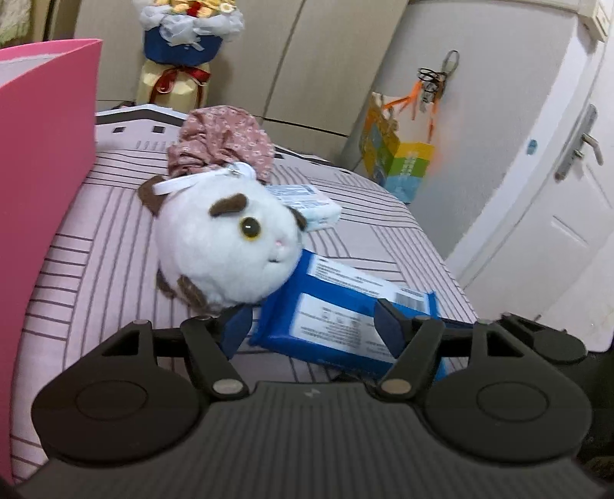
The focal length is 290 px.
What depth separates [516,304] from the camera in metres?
0.855

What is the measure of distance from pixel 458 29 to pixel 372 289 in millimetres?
829

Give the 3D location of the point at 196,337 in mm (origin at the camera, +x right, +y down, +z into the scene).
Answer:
(-36, 32, 83)

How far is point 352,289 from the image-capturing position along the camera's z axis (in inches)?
7.34

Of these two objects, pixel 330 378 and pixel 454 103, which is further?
pixel 454 103

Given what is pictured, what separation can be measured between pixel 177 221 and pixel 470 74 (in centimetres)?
74.8

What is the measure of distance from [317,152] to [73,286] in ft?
3.390

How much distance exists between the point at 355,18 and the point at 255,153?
86.3 cm

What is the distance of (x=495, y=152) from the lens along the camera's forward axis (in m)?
0.497

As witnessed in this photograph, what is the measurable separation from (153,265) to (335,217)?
0.160 metres

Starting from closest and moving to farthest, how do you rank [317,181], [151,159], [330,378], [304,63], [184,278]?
1. [184,278]
2. [330,378]
3. [151,159]
4. [317,181]
5. [304,63]

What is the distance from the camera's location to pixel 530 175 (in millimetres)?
478

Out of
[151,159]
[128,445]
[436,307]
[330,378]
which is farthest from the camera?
[151,159]

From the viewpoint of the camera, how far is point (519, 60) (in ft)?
1.341

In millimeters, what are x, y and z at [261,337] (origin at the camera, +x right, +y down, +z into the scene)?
(-26, 55, 148)

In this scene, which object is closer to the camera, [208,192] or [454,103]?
[208,192]

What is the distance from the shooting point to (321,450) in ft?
0.135

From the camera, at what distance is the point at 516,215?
54.7cm

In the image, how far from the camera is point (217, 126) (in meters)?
0.221

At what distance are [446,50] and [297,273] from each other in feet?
2.679

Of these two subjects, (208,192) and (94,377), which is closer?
(94,377)

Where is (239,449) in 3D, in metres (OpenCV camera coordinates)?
(-0.013, 0.038, 0.040)

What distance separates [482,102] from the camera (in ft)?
1.722
